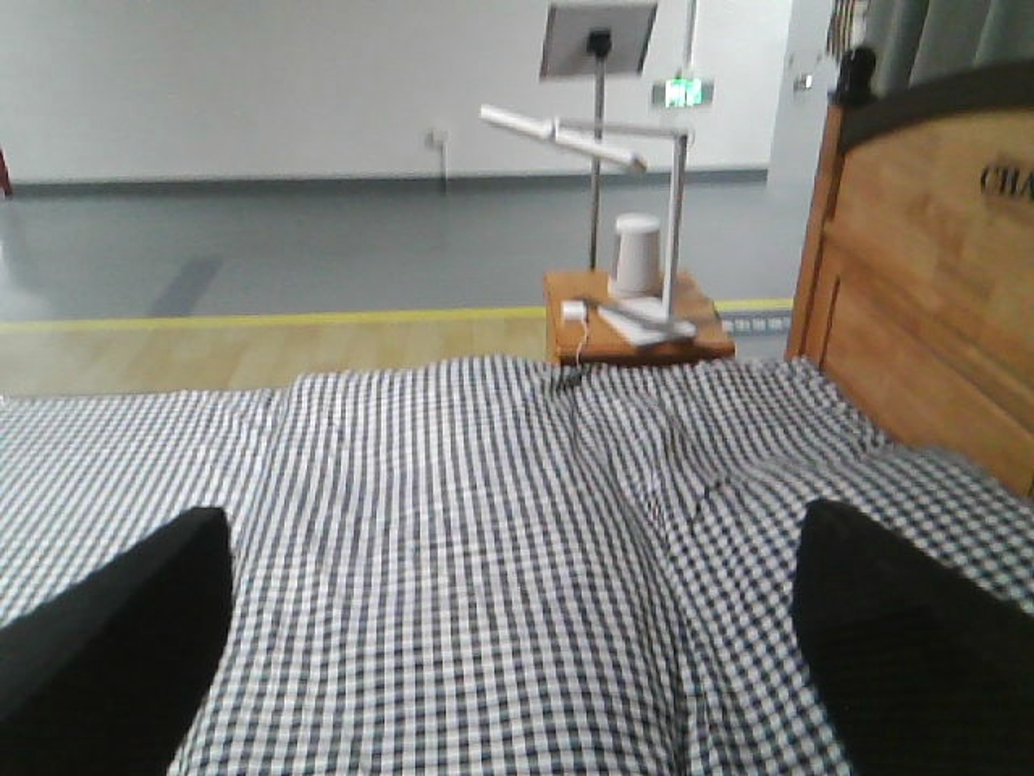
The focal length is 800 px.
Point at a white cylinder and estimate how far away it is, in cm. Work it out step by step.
Location: (637, 230)
Edge pixels: (634, 214), (634, 296)
Size in pixels = 296 - 214 = 82 px
Physical size ~ 19.8 cm
Distance from the camera = focal length * physical size / size in pixels = 800 * 19.8 / 82 = 193.2 cm
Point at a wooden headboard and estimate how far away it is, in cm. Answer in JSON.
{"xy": [913, 307], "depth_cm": 122.1}
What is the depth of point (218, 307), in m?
3.175
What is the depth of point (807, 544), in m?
0.116
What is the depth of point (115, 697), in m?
0.084
